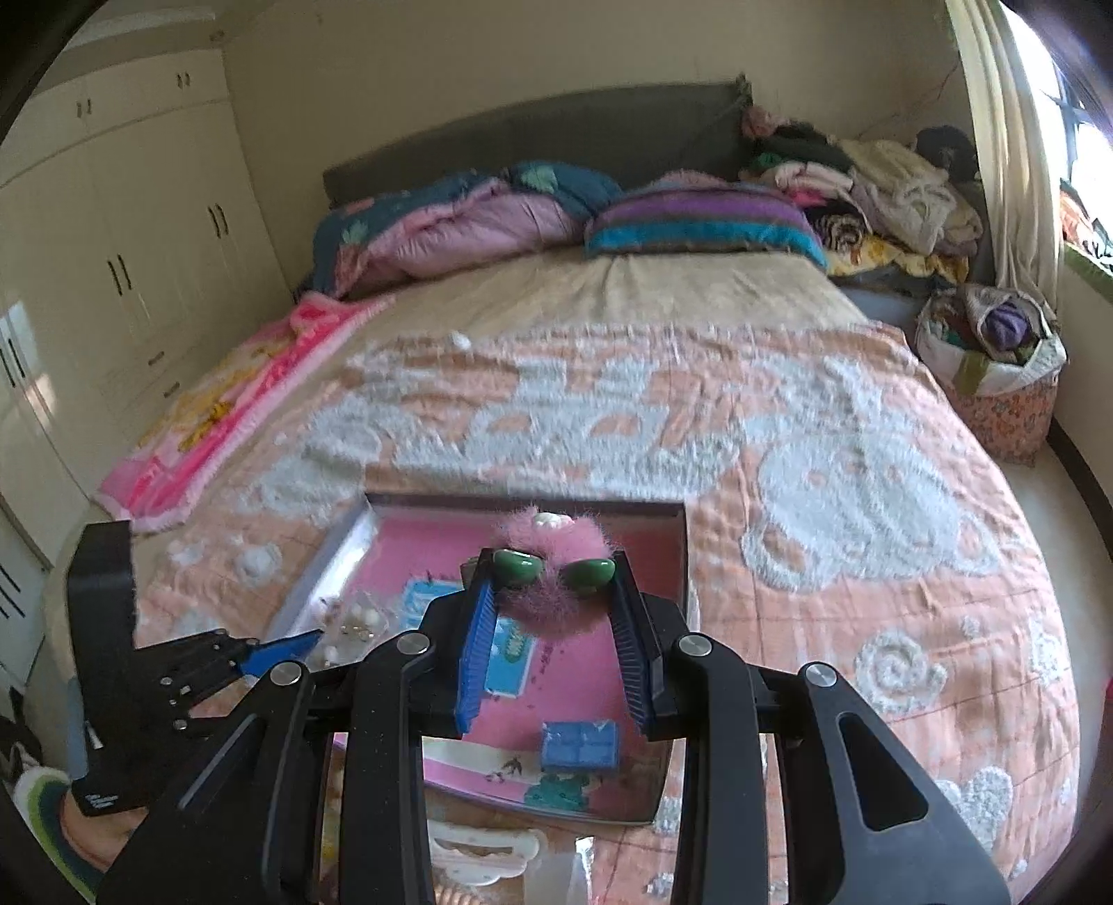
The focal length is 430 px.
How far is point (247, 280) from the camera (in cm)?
203.3
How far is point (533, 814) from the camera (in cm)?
15.8
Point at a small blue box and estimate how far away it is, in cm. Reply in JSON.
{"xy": [570, 746], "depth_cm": 19.4}
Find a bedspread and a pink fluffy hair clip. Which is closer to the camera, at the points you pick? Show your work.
Bedspread: at (860, 535), depth ≈ 27.7 cm
Pink fluffy hair clip: at (554, 567), depth ≈ 10.9 cm
Compare the depths: 10.9 < 27.7
Closer: pink fluffy hair clip
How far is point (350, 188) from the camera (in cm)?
174.9
